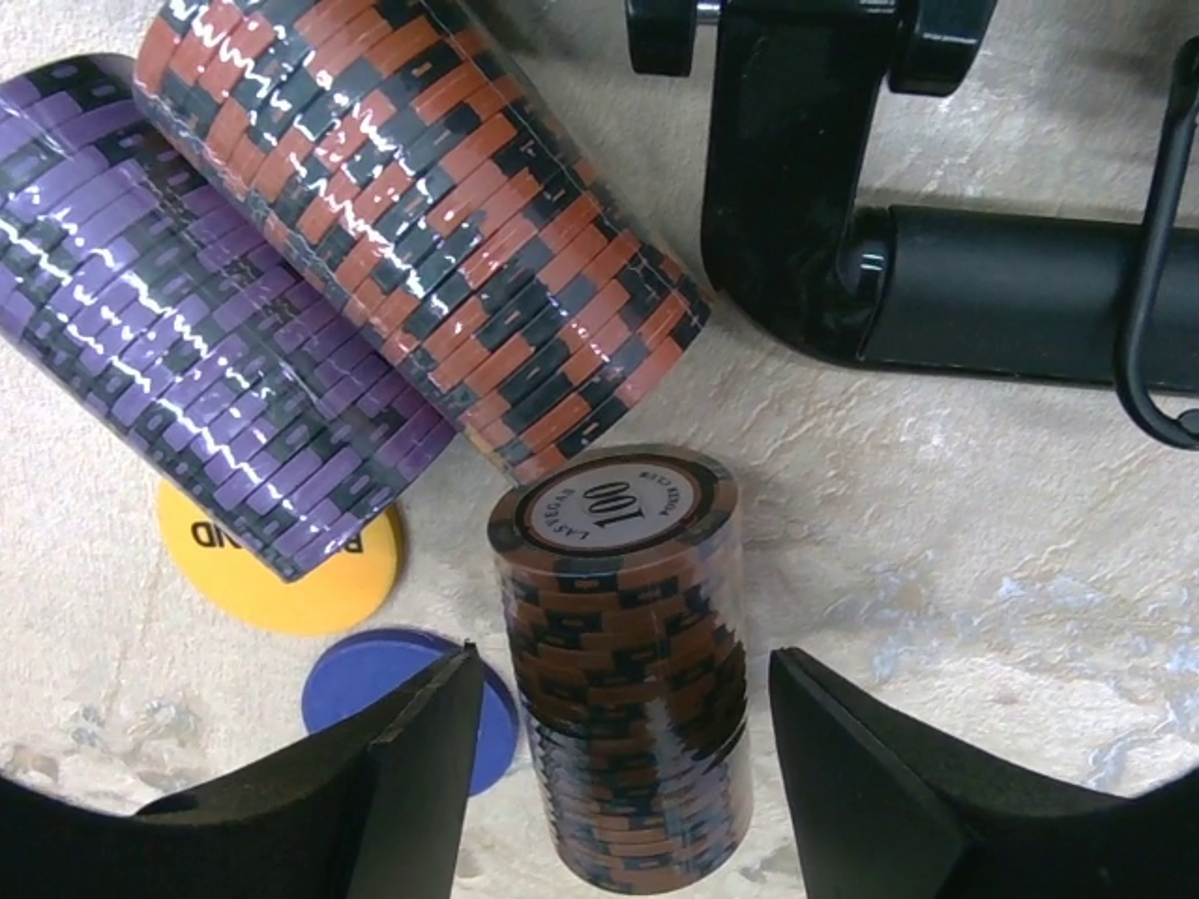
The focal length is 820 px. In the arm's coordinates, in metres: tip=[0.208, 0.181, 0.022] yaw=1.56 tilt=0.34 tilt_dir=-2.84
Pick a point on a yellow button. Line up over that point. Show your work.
Yellow button: at (280, 605)
Spot straight below the gripper: (625, 659)
Error right in the image ≈ -0.072 m
Error up in the image ≈ -0.002 m
Image right, in the arm's axes = (cos(yaw), sin(yaw)) = (cos(1.56), sin(1.56)) = (0.011, 1.000)
Image up, in the arm's axes = (-sin(yaw), cos(yaw)) = (-1.000, 0.011)
Move = error right · image right + error up · image up = -0.072 · (0.011, 1.000) + (-0.002) · (-1.000, 0.011) = (0.001, -0.072) m
Goal = tip + move = (0.208, 0.181) + (0.001, -0.072) = (0.209, 0.109) m
Length of the move = √(0.001² + (-0.072)²) = 0.072 m
Lined up to begin with (within 0.02 m)? 0.072 ≥ 0.02, so no
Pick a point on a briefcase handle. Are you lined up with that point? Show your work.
Briefcase handle: at (1050, 302)
Spot straight below the gripper: (625, 659)
Error right in the image ≈ 0.057 m
Error up in the image ≈ 0.068 m
Image right, in the arm's axes = (cos(yaw), sin(yaw)) = (cos(1.56), sin(1.56)) = (0.011, 1.000)
Image up, in the arm's axes = (-sin(yaw), cos(yaw)) = (-1.000, 0.011)
Move = error right · image right + error up · image up = 0.057 · (0.011, 1.000) + 0.068 · (-1.000, 0.011) = (-0.067, 0.058) m
Goal = tip + move = (0.208, 0.181) + (-0.067, 0.058) = (0.141, 0.239) m
Length of the move = √((-0.067)² + 0.058²) = 0.089 m
Lined up (within 0.02 m)? 0.089 ≥ 0.02, so no
